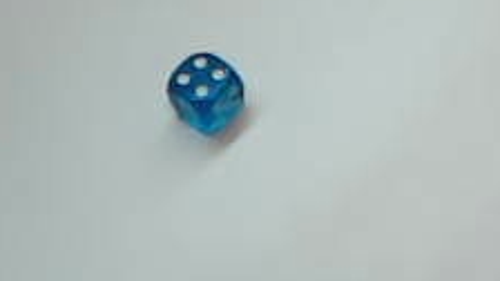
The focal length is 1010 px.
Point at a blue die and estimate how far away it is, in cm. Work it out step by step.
Pixel: (206, 88)
Endpoints: (179, 66), (234, 121)
Apparent size = sqrt((234 - 179)^2 + (121 - 66)^2) = 78 px
Actual size ≈ 1.6 cm
Distance = focal length * actual size / apparent size = 1010 * 1.6 / 78 = 20.7 cm
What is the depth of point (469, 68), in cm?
21.6
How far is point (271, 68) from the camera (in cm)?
21.7
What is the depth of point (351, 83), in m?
0.215
